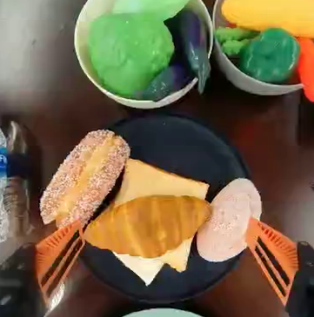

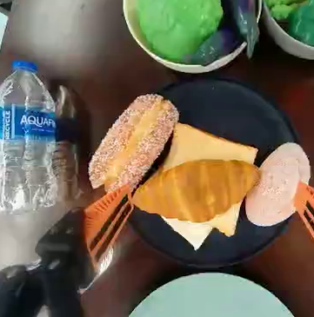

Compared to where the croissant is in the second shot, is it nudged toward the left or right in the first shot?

Left

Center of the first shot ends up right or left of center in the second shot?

Right

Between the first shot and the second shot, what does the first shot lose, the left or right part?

Left

